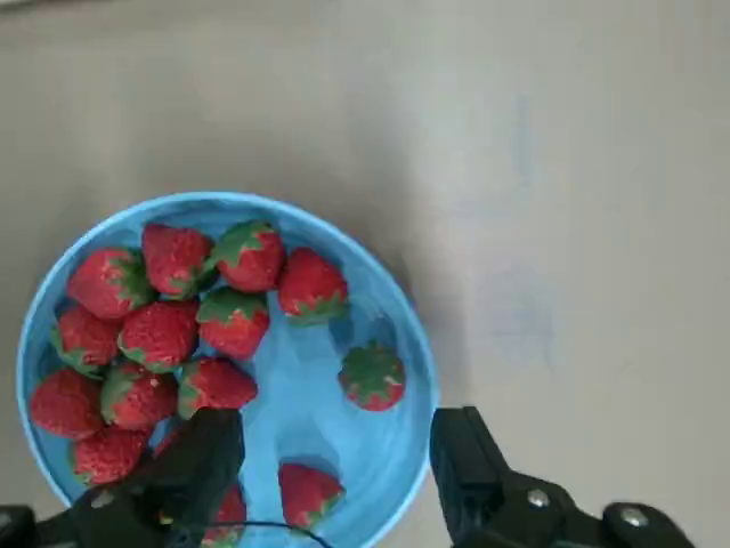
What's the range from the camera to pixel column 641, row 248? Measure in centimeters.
The range from the camera to pixel column 641, row 248 is 21.0 cm.
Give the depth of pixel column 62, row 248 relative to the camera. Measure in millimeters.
In camera coordinates, pixel column 62, row 248 has a depth of 217 mm.
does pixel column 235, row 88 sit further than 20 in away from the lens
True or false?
False.
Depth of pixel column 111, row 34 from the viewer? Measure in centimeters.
Pixel column 111, row 34 sits 19.7 cm from the camera.
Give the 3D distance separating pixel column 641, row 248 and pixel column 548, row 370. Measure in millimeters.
As the crow flies, pixel column 641, row 248 to pixel column 548, row 370 is 74 mm.
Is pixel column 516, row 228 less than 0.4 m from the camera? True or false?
True.
